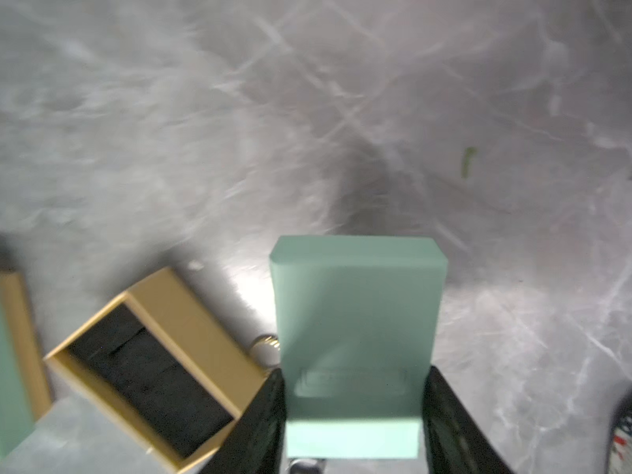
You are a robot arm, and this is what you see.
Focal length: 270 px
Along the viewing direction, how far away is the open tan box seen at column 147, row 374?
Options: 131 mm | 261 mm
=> 131 mm
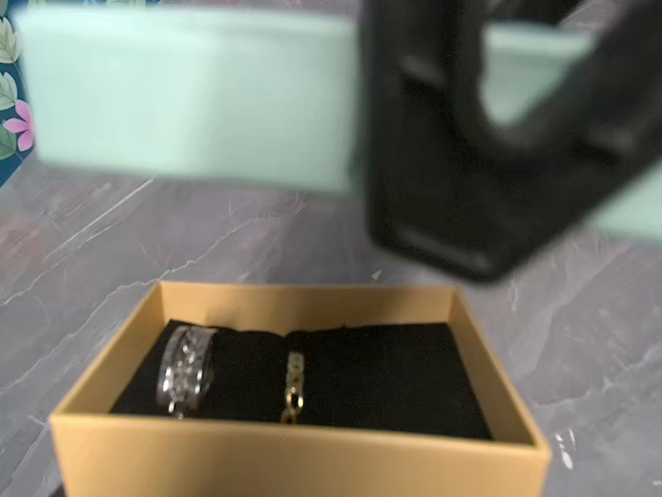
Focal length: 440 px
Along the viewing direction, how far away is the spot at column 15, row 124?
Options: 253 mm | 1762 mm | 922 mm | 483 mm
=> 483 mm
